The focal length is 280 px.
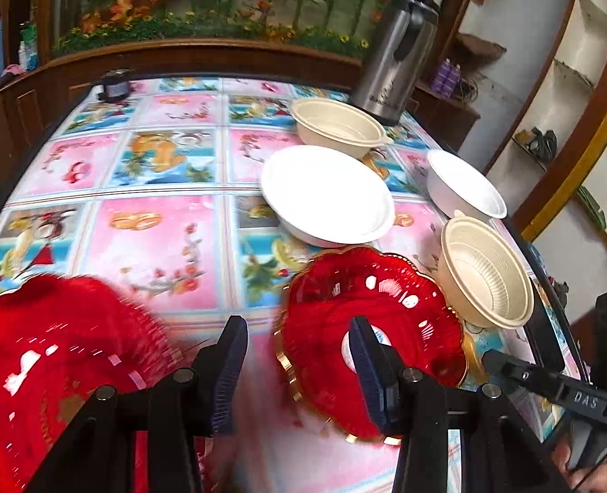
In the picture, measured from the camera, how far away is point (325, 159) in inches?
11.40

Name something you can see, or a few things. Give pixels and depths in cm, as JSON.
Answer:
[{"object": "ribbed cream bowl", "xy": [486, 271], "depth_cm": 30.6}, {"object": "steel flask", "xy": [394, 56], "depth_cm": 40.3}, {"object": "smooth white bowl", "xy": [329, 195], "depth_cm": 30.6}, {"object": "table", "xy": [163, 244], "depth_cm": 22.3}]

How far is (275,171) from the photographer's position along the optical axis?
258 millimetres

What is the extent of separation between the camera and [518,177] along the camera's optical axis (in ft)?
3.554

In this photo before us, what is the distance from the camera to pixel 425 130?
61.1 centimetres

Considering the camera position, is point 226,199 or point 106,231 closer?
point 106,231

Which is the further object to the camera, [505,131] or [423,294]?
[505,131]

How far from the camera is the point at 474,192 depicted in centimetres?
39.2

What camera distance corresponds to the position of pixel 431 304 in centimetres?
22.9

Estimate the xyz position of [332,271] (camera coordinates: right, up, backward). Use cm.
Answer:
(2.4, -2.1, -22.7)

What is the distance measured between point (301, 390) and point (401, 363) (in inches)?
3.56

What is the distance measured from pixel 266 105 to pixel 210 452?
50.5 centimetres

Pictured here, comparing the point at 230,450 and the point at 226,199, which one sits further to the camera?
the point at 226,199

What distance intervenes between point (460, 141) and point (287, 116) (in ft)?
5.096

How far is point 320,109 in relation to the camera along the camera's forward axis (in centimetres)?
41.8

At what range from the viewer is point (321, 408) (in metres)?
0.146

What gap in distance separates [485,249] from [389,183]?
0.164 meters

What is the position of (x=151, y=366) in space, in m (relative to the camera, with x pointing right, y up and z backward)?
(-0.089, -0.070, -0.133)
